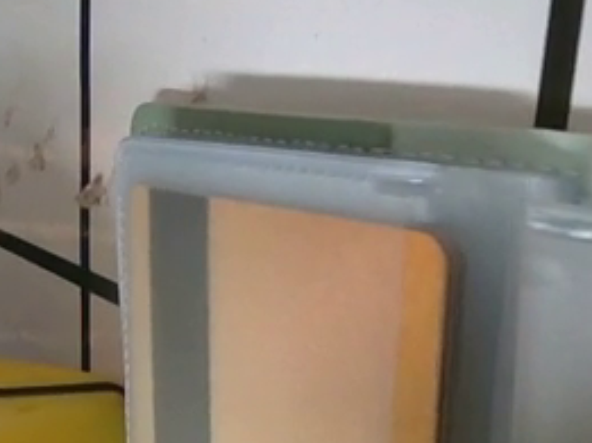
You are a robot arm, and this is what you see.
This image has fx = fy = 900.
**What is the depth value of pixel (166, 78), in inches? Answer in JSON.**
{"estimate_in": 5.6}

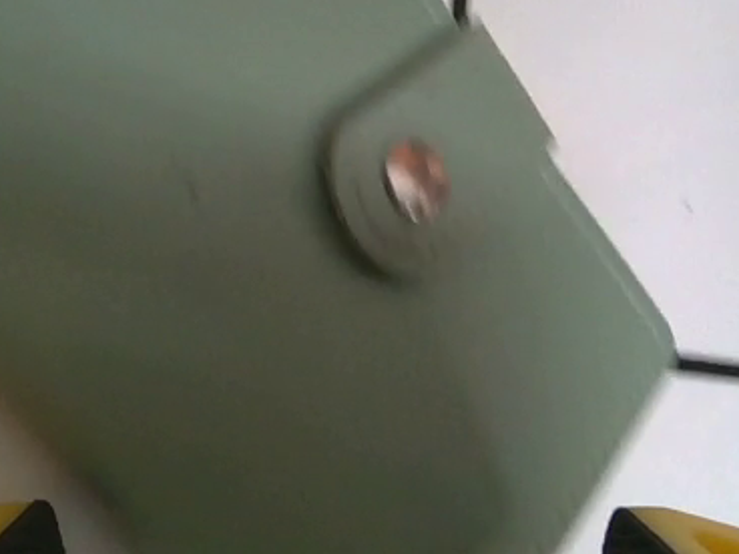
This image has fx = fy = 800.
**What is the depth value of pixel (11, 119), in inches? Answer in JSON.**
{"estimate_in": 3.1}

